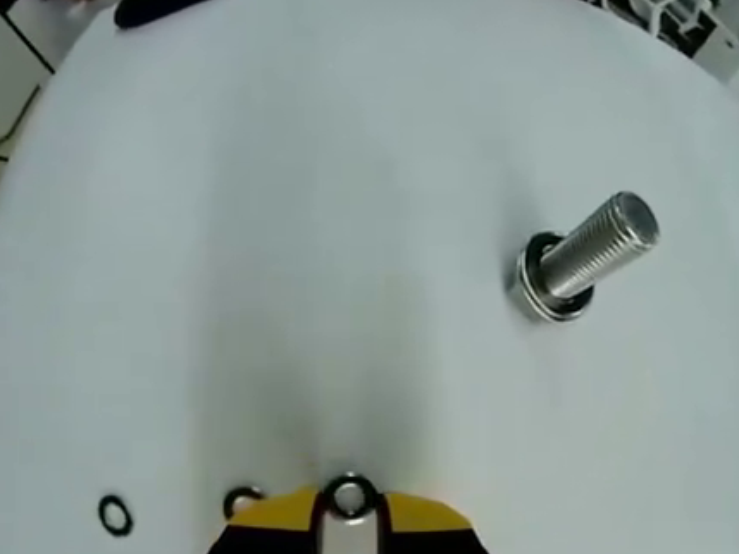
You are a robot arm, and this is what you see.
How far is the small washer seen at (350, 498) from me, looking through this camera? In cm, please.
11.2

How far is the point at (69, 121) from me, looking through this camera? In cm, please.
17.3

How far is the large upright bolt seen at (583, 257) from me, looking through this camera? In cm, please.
10.7

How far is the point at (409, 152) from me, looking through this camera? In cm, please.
16.7

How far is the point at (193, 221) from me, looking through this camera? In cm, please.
14.7

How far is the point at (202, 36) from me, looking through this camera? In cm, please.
20.3

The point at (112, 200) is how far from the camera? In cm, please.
14.9

